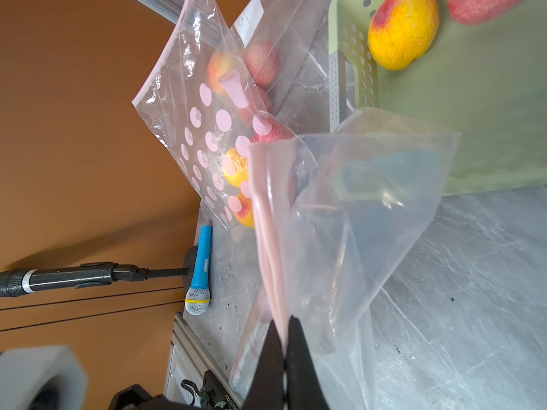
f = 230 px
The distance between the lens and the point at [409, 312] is 223 millimeters.
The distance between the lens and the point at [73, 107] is 484 millimeters.
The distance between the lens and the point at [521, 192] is 171 millimeters.
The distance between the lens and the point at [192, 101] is 334 millimeters.
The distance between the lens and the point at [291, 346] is 77 millimeters.
